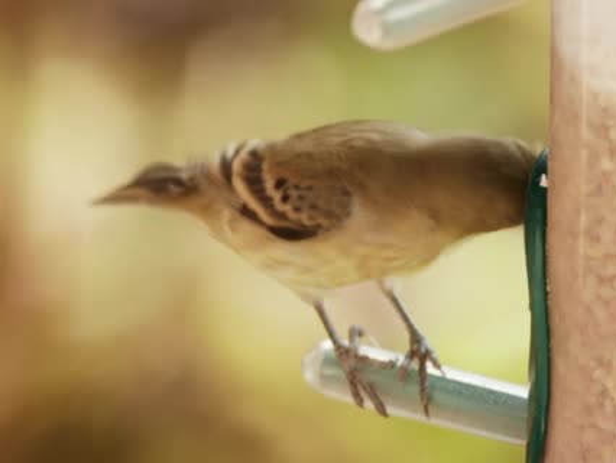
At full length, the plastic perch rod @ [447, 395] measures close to 2.4 in.
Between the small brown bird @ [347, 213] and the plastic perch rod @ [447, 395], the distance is 2.8 in.
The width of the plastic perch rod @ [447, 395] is 0.6 in.
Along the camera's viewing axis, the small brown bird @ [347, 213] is 22.2 in out.
